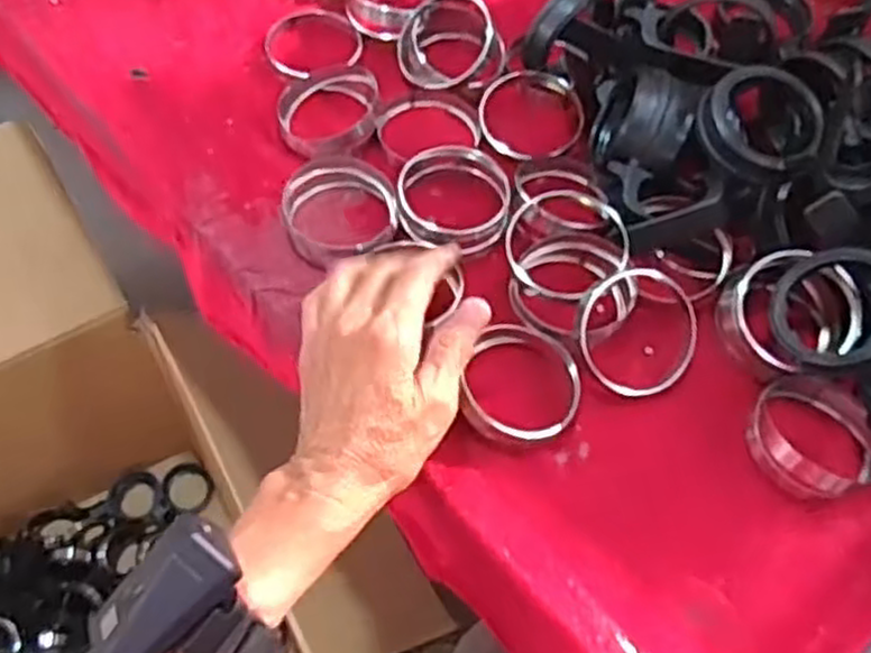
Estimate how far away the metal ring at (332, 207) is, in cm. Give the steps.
Edges: (280, 214), (398, 214)
Physical size ~ 7.6 cm
Apparent size = 398 - 280 = 118 px
Focal length ~ 830 px
Distance = focal length * physical size / apparent size = 830 * 7.6 / 118 = 53.5 cm
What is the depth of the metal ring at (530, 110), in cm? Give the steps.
Edges: (476, 115), (583, 115)
Physical size ~ 7.4 cm
Apparent size = 583 - 476 = 107 px
Distance = focal length * physical size / apparent size = 830 * 7.4 / 107 = 57.4 cm
